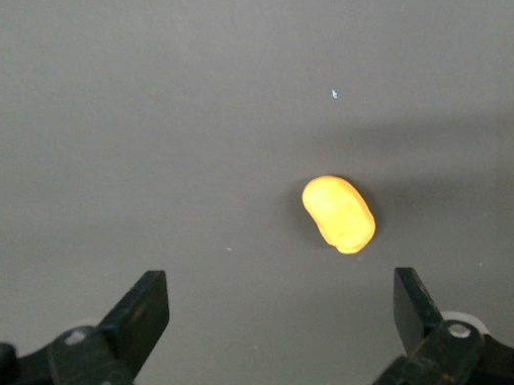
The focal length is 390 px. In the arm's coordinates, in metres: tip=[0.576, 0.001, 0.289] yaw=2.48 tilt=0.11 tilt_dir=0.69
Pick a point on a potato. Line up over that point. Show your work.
Potato: pixel (339, 214)
Where the gripper would land: (303, 151)
Offset right in the image ≈ 0.038 m
Offset up in the image ≈ -0.057 m
Image right, in the arm's axes = (cos(yaw), sin(yaw)) = (cos(2.48), sin(2.48)) = (-0.789, 0.614)
Image up, in the arm's axes = (-sin(yaw), cos(yaw)) = (-0.614, -0.789)
Move = offset right × image right + offset up × image up = 0.038 × (-0.789, 0.614) + (-0.057) × (-0.614, -0.789) = (0.005, 0.068) m
Goal = tip + move = (0.576, 0.001) + (0.005, 0.068) = (0.581, 0.069) m
Length of the move = √(0.005² + 0.068²) = 0.068 m
Lined up before moving (within 0.02 m)? 0.068 ≥ 0.02, so no
